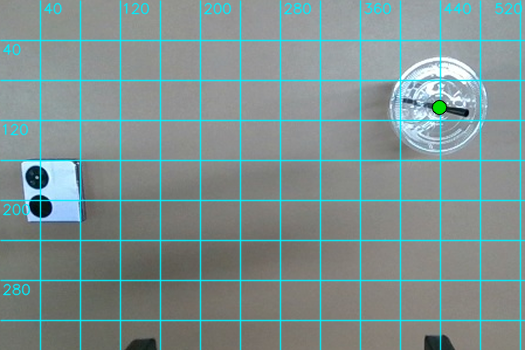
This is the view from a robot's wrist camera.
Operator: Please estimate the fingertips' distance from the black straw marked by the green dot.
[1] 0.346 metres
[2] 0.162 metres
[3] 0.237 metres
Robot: 1
